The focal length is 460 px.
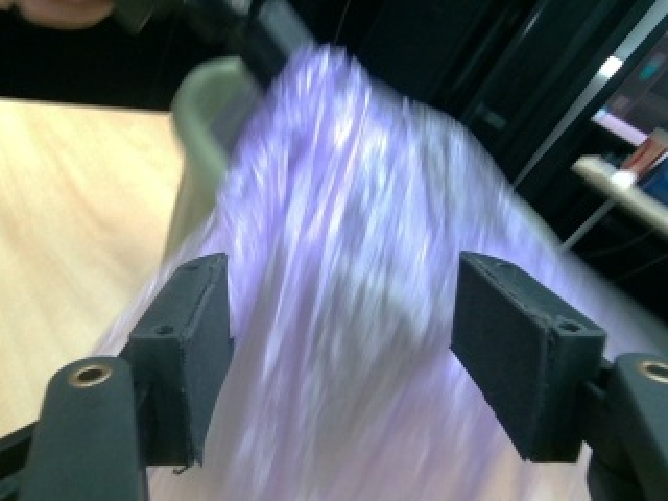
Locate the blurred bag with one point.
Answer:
[351,209]

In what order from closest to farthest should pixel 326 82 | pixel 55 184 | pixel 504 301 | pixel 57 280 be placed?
1. pixel 504 301
2. pixel 326 82
3. pixel 57 280
4. pixel 55 184

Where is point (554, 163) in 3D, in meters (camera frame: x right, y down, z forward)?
(0.911, -0.361, 1.950)

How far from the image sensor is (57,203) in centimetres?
37.8

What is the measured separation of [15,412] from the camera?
24.1 centimetres

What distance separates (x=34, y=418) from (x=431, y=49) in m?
1.558

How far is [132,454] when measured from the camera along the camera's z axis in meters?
0.049

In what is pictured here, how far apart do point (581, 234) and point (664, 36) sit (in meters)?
0.697

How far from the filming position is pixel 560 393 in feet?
0.243

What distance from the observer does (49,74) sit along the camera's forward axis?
1.040 metres

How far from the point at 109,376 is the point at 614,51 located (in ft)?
7.195

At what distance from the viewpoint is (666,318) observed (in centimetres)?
181.9

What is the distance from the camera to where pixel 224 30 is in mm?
165

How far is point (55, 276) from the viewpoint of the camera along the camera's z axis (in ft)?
1.054

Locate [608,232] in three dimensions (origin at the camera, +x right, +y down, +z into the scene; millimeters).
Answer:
(1076, -70, 1859)

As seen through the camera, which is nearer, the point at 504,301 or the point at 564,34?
the point at 504,301

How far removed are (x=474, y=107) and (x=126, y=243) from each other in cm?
142.4

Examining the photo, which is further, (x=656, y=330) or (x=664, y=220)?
(x=656, y=330)
